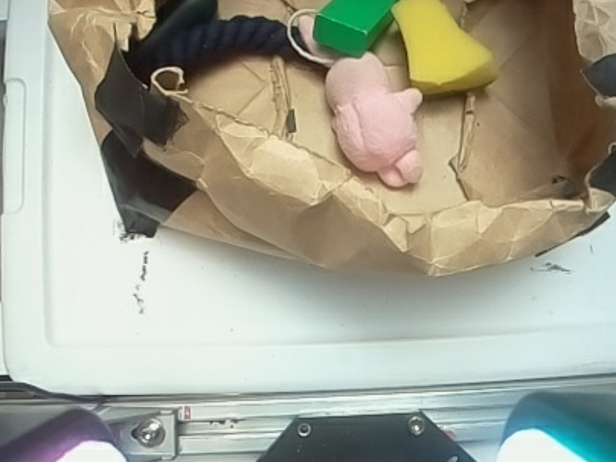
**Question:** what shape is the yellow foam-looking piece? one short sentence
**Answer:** it's a chunky wedge that flares out at one end.

**Question:** is pixel (438, 49) closer than 60 centimeters to the camera
True or false?
**Answer:** true

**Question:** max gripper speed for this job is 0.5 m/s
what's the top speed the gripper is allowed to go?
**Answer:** 0.5 m/s

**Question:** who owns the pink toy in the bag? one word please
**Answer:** unknown

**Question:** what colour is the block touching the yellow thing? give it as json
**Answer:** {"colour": "green"}

**Question:** Pixel (372, 92) is how far from the camera?
**Answer:** approximately 30.1 centimeters

